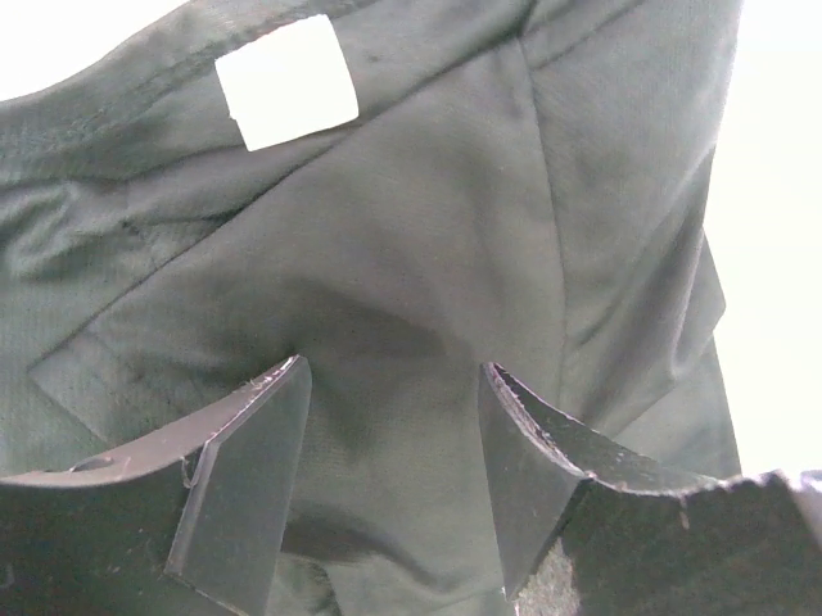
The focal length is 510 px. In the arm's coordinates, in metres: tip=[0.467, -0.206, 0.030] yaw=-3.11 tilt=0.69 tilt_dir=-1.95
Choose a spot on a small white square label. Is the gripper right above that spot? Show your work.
Small white square label: pixel (287, 84)
Going straight down, the gripper lands at: (386, 364)
Offset right in the image ≈ -0.027 m
Offset up in the image ≈ 0.078 m
Image right, in the arm's axes = (cos(yaw), sin(yaw)) = (cos(-3.11), sin(-3.11)) = (-1.000, -0.032)
Image up, in the arm's axes = (-sin(yaw), cos(yaw)) = (0.032, -1.000)
Move = offset right × image right + offset up × image up = -0.027 × (-1.000, -0.032) + 0.078 × (0.032, -1.000) = (0.029, -0.077) m
Target = tip + move = (0.467, -0.206) + (0.029, -0.077) = (0.496, -0.283) m
Distance to move = √(0.029² + (-0.077)²) = 0.082 m
Lined up (within 0.02 m)? 0.082 ≥ 0.02, so no
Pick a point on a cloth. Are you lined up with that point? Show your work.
Cloth: pixel (504, 212)
Going straight down, the gripper lands at: (386, 364)
Offset right in the image ≈ 0.035 m
Offset up in the image ≈ 0.045 m
Image right, in the arm's axes = (cos(yaw), sin(yaw)) = (cos(-3.11), sin(-3.11)) = (-1.000, -0.032)
Image up, in the arm's axes = (-sin(yaw), cos(yaw)) = (0.032, -1.000)
Move = offset right × image right + offset up × image up = 0.035 × (-1.000, -0.032) + 0.045 × (0.032, -1.000) = (-0.034, -0.046) m
Target = tip + move = (0.467, -0.206) + (-0.034, -0.046) = (0.433, -0.252) m
Distance to move = √((-0.034)² + (-0.046)²) = 0.057 m
Lined up (within 0.02 m)? 0.057 ≥ 0.02, so no
